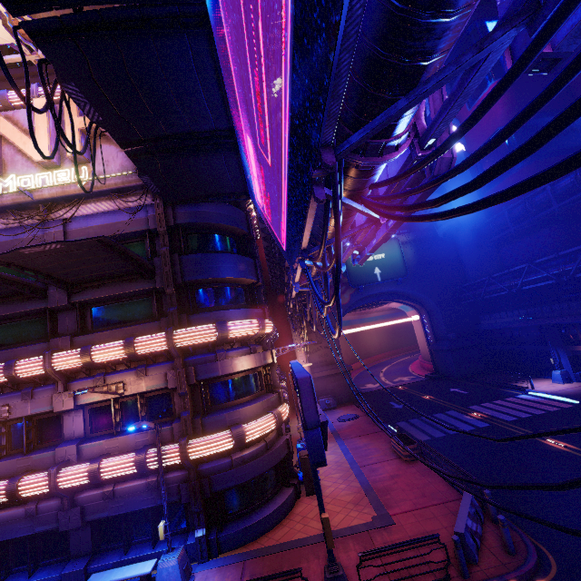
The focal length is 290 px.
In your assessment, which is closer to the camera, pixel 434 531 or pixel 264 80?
pixel 264 80

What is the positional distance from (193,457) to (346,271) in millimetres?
27895

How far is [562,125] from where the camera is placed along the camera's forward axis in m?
2.26

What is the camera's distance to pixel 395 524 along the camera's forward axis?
461 inches

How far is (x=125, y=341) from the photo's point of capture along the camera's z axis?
12578mm

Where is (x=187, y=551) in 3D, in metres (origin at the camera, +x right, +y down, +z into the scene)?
(-4.25, 10.77, 11.98)

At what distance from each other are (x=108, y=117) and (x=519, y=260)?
3834 centimetres

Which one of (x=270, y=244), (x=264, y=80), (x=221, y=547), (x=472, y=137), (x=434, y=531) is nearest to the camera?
(x=264, y=80)

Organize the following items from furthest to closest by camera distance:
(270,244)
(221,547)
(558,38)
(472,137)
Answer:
(472,137) → (270,244) → (221,547) → (558,38)

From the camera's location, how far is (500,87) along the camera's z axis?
2.87 metres

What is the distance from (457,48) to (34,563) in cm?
5764

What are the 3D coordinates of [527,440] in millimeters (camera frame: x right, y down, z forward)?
(13662, 8647, 16719)

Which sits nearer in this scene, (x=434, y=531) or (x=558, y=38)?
(x=558, y=38)

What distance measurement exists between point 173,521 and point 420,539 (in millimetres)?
10237

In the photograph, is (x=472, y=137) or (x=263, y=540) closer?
(x=263, y=540)

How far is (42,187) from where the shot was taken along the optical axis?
13055mm

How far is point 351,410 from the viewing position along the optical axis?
97.5 ft

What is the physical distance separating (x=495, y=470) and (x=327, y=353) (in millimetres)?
21336

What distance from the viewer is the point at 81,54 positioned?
7105 millimetres

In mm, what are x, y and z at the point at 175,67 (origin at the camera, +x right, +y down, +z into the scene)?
(-3107, -6030, 7859)

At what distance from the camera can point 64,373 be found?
41.7ft

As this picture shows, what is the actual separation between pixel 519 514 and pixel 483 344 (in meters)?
39.5

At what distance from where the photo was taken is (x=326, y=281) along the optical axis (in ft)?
34.3
